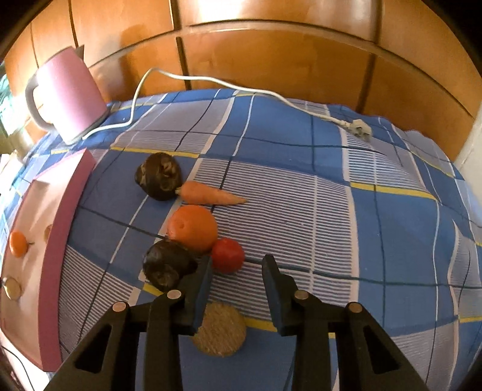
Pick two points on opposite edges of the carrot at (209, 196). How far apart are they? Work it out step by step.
Real size ≈ 5.7 cm
Edge pixels: (177, 188), (235, 204)
Size in pixels = sqrt((235 - 177)^2 + (204 - 188)^2) = 60 px
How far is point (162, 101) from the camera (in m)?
0.325
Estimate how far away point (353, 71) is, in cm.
22.9
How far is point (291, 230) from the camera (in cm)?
15.5
